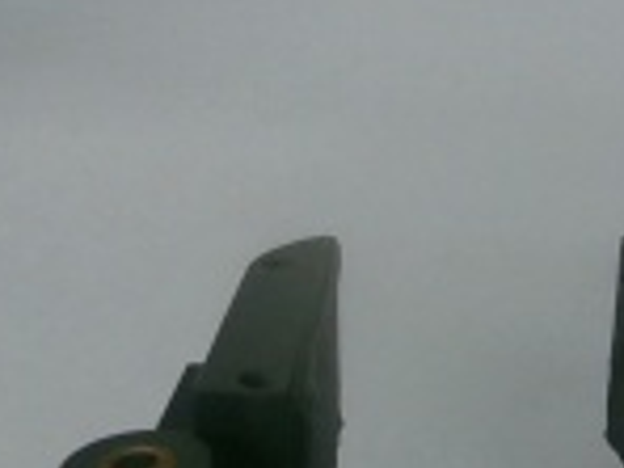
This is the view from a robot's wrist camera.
Pixel (124, 14) — depth, in cm? Number only.
=> 31.3
Now find how far pixel (145, 415) is from pixel (373, 6). Use cm. Number only.
=> 13.7
Pixel (48, 18) is further than pixel (508, 436) by how much, in cm? Number only.
=> 16.8
What's the additional depth of pixel (478, 61) compared with pixel (145, 415), in cm? Number only.
=> 4.1
